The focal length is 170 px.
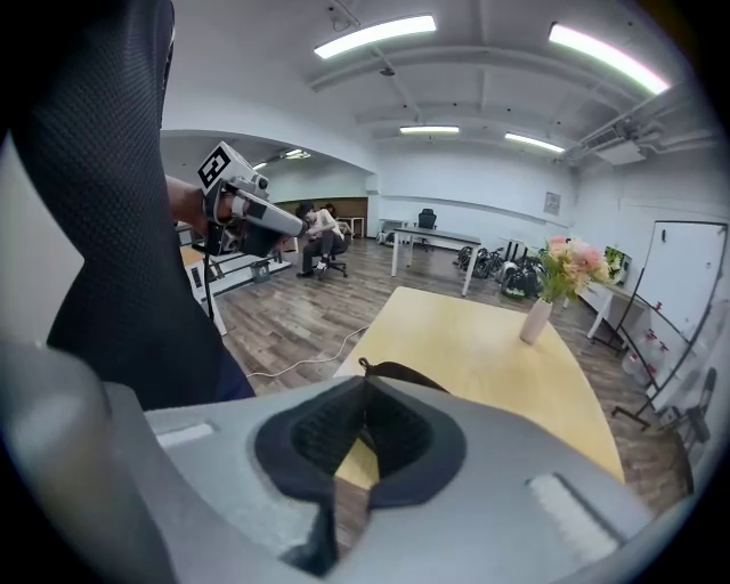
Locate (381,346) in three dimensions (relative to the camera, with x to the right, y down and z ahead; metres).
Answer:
(0.035, 0.127, 0.390)

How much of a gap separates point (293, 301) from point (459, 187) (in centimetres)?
490.4

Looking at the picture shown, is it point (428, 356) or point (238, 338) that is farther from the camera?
point (238, 338)

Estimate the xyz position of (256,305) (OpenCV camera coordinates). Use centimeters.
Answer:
(-132.6, 15.9, 185.3)

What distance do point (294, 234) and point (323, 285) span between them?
2267 mm

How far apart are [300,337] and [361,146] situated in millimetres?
4971

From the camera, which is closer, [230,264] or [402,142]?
[230,264]

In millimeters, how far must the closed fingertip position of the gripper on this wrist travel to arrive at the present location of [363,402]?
21

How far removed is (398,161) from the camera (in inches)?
171.60

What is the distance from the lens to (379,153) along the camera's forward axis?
450.6cm

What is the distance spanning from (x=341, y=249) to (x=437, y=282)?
1639 millimetres

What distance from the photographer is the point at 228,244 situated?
0.21 m

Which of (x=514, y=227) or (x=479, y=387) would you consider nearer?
(x=479, y=387)

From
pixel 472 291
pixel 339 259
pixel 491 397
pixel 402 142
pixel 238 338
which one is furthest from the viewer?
pixel 402 142

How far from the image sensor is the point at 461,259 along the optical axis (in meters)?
3.53

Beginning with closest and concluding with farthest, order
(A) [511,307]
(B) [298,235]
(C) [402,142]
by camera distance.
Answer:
(B) [298,235], (A) [511,307], (C) [402,142]

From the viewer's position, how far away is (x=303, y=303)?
195.0 cm

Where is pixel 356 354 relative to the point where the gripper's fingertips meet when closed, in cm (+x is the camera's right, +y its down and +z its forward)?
(-1.5, 8.4, 25.8)

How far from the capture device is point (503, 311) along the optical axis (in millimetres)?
532

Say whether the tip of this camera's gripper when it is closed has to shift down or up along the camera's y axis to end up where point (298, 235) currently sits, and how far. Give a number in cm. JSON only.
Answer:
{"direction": "up", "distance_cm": 12.8}

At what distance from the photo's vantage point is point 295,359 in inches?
48.05

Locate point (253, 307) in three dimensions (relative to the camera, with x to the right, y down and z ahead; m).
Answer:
(-1.332, 0.183, 1.814)

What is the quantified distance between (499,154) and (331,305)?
5492 mm

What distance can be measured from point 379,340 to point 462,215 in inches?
201.68

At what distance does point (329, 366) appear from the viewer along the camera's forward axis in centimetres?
119.7

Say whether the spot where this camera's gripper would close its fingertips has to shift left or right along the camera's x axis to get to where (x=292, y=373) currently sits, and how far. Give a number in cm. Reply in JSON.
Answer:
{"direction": "left", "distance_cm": 52.2}

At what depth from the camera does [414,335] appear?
42.5 cm
